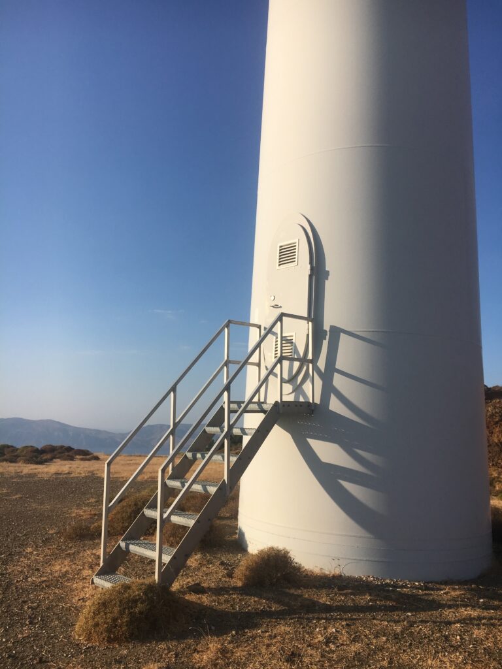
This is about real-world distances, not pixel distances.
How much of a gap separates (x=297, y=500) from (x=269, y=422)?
142cm

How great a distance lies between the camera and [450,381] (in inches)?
348

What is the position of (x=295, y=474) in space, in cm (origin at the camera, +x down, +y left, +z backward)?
(219, -70, -883)

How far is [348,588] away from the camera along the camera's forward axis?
7.64 m

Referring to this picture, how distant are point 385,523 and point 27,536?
715 cm

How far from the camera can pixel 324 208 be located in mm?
9203

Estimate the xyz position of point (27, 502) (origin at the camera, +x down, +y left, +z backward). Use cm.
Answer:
(458, 612, -1541)

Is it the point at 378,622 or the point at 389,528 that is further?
the point at 389,528

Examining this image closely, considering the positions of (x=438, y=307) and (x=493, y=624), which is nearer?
(x=493, y=624)

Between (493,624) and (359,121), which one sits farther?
(359,121)

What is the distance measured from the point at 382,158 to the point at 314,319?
281 cm

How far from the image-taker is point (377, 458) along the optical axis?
838cm

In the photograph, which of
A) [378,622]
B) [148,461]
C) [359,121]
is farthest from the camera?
[359,121]

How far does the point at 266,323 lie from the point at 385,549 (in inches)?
158

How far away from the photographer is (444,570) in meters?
8.26

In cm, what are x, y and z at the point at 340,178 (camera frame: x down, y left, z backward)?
(-254, -145, -917)

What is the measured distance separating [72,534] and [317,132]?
339 inches

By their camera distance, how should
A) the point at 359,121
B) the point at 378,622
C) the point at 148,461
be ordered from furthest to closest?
the point at 359,121, the point at 148,461, the point at 378,622

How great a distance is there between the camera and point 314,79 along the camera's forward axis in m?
9.67

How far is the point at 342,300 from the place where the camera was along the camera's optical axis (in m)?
8.86

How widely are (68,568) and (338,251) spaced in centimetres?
651

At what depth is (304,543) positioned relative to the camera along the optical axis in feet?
27.9

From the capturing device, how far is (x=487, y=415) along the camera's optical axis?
2191 centimetres
